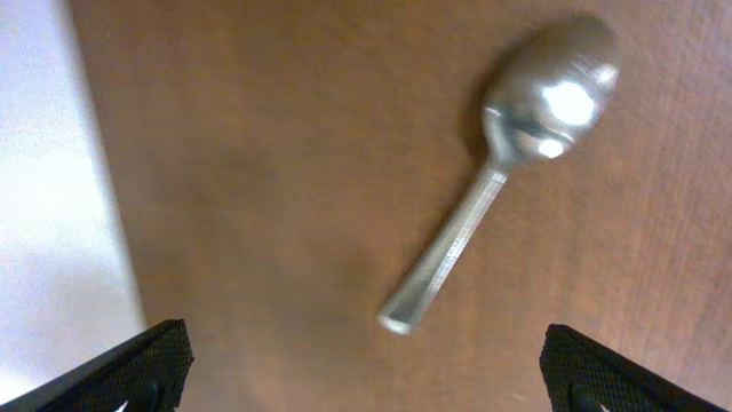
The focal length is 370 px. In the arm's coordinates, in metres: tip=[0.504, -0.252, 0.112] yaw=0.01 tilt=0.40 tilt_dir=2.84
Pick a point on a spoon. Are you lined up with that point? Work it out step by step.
Spoon: pixel (547, 96)
Spot straight below the gripper: (446, 209)
Offset right in the picture ≈ 0.041 m
Offset up in the picture ≈ 0.059 m
Picture right, in the arm's axes = (cos(yaw), sin(yaw)) = (cos(0.01), sin(0.01)) = (1.000, 0.010)
Picture up, in the arm's axes = (-sin(yaw), cos(yaw)) = (-0.010, 1.000)
Move = offset right × picture right + offset up × picture up = 0.041 × (1.000, 0.010) + 0.059 × (-0.010, 1.000) = (0.040, 0.059) m
Target = tip + move = (0.504, -0.252) + (0.040, 0.059) = (0.544, -0.193) m
Length of the move = √(0.040² + 0.059²) = 0.071 m
Lined up (within 0.02 m)? 0.071 ≥ 0.02, so no
